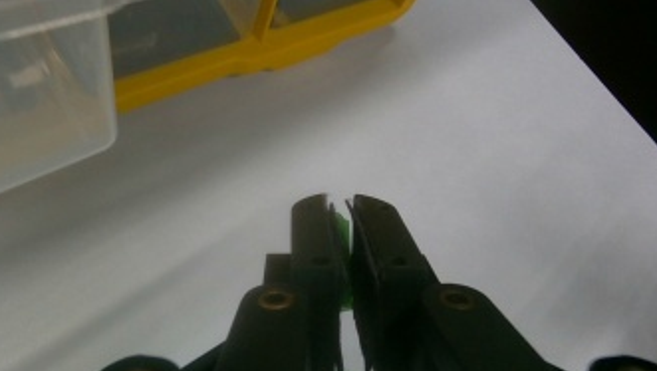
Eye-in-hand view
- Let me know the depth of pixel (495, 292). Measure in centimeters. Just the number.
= 29
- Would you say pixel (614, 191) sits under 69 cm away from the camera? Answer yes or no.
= yes
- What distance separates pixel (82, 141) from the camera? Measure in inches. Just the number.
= 9
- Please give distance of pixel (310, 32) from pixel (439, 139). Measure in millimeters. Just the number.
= 122
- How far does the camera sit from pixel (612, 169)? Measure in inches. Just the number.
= 15
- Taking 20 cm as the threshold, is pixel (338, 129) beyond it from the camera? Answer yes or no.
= yes
